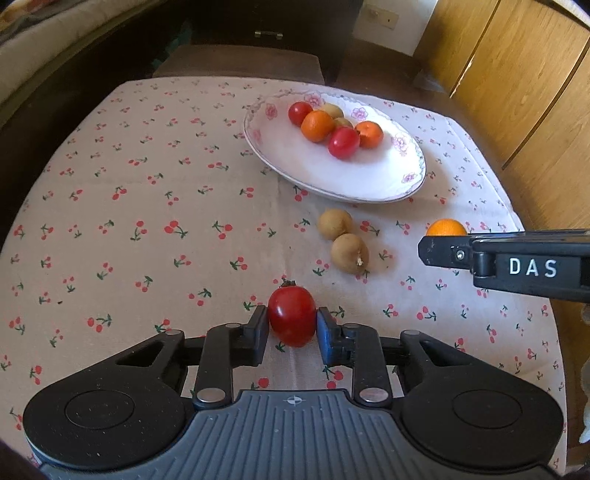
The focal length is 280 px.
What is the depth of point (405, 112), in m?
0.38
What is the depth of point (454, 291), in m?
0.22
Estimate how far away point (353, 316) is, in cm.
19.0
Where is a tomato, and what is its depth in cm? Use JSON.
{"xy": [291, 316], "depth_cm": 14.4}
